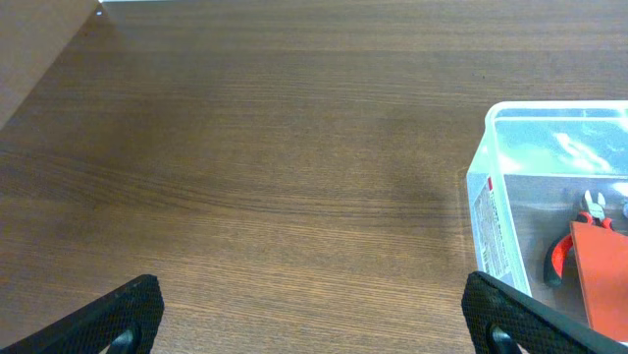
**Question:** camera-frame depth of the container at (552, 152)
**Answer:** Around 307 millimetres

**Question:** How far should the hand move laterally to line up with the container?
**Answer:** 232 millimetres to the right

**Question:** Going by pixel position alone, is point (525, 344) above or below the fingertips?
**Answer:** Below

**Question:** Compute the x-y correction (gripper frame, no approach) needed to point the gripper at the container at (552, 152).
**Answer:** 232 millimetres to the right and 41 millimetres down

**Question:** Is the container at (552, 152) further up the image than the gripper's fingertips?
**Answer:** Yes

